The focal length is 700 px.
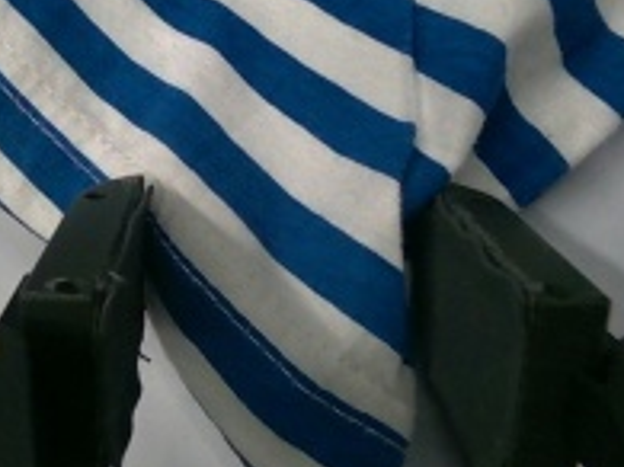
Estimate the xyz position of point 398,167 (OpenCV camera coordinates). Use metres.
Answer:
(0.012, -0.009, 0.101)

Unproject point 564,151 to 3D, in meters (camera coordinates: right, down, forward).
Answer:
(0.037, -0.013, 0.110)

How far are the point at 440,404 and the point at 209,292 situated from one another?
0.132 ft

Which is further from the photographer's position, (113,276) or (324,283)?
(324,283)

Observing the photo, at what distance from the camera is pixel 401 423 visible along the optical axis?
8.7 cm

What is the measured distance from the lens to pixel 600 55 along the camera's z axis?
11.0cm

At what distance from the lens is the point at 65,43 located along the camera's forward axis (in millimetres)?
110

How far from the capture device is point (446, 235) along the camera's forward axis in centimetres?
8.4

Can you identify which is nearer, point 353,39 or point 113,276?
point 113,276

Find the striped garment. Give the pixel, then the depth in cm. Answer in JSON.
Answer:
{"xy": [302, 36], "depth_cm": 11.2}

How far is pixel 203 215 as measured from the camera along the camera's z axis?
3.70 inches

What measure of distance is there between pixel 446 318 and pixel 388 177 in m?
0.024

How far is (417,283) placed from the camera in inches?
3.65

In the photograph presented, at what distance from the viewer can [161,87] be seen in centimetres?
11.0

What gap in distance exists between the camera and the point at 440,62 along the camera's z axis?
10.5 cm

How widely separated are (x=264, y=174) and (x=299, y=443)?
38 millimetres

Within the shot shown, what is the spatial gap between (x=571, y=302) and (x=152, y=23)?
0.080 meters
